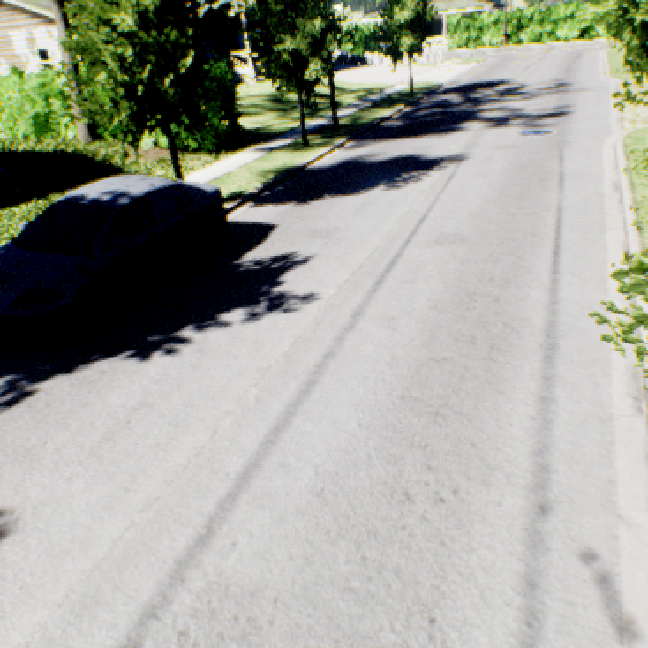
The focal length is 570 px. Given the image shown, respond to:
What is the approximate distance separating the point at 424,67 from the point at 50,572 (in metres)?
45.8

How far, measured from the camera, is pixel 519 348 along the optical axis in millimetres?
7037

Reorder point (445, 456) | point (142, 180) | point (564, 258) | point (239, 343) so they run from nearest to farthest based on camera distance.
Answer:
point (445, 456) < point (239, 343) < point (564, 258) < point (142, 180)

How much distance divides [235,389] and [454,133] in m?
15.7

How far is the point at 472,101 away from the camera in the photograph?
25.8 m

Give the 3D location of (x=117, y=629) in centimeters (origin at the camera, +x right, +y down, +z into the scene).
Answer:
(-152, 226, 438)

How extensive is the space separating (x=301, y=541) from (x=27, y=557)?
93.8 inches

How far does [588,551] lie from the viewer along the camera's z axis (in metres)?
4.41

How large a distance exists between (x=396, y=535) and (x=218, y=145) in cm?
1976

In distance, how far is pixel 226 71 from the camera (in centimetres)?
1984

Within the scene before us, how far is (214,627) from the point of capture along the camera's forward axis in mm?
4287

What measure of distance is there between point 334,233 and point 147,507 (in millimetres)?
7354

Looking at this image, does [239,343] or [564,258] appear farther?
[564,258]

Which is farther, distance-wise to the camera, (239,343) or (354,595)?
(239,343)

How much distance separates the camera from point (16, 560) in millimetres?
5094

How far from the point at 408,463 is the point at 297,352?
102 inches

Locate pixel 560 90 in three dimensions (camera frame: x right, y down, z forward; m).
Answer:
(11.34, -11.15, 25.94)

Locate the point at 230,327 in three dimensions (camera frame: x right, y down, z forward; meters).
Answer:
(-1.36, 0.04, 8.45)

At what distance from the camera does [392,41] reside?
88.9 feet

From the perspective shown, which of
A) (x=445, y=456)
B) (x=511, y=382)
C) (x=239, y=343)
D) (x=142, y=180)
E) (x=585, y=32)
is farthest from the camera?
(x=585, y=32)

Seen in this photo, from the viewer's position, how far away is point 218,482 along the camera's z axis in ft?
18.4

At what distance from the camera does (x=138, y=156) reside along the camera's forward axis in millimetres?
12867

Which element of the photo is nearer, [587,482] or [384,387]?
[587,482]
